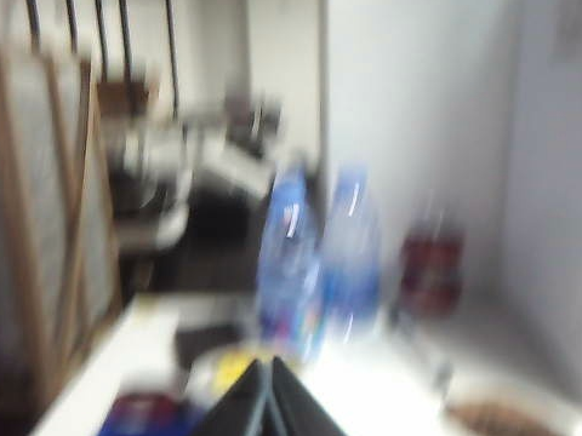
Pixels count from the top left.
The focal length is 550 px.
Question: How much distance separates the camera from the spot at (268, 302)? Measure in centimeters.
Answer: The camera is 54.6 cm from the spot at (268, 302).

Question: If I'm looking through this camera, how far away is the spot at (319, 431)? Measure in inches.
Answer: Looks like 3.0 in.

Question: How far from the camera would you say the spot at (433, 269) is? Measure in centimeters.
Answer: 61.1 cm, roughly.

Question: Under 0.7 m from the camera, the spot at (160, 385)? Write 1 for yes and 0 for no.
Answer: 1

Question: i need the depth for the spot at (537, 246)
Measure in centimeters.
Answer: The depth is 56.5 cm.

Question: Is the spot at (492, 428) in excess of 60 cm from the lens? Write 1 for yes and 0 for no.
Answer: 0

